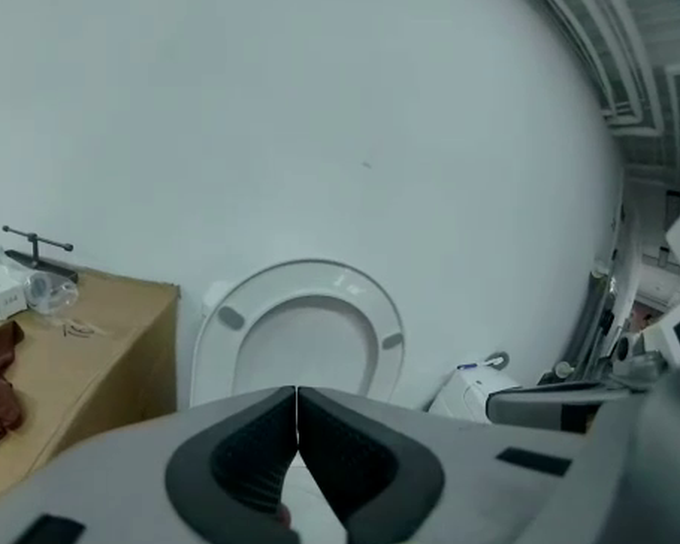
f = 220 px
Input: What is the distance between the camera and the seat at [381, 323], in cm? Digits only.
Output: 38.5
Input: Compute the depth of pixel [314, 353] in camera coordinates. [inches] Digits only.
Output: 13.6
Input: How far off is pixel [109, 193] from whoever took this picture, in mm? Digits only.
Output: 335
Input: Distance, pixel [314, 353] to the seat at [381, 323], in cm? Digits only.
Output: 12.5
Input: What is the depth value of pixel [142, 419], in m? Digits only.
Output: 0.269
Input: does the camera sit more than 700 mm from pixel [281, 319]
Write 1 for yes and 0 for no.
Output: 0
